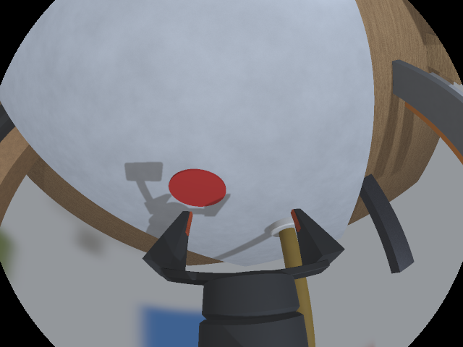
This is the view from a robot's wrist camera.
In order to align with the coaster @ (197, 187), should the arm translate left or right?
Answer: left
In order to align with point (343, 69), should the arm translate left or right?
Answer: right
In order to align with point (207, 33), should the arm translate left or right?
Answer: left
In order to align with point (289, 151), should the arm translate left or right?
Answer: right
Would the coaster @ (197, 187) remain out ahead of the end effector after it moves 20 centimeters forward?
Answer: No
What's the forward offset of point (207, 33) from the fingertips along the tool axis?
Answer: About 5.8 centimeters, forward only.
